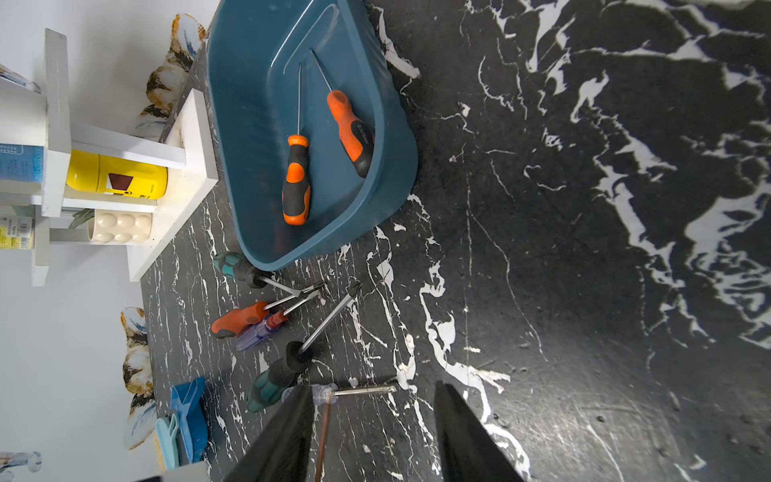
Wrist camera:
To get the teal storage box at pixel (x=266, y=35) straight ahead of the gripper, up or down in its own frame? up
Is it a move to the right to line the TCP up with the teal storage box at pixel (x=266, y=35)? no
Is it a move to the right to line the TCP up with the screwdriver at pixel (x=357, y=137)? no
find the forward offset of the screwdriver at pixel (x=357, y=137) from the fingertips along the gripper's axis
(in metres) 0.152 m
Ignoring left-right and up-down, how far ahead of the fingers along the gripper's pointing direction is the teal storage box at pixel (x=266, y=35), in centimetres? 29.0 cm
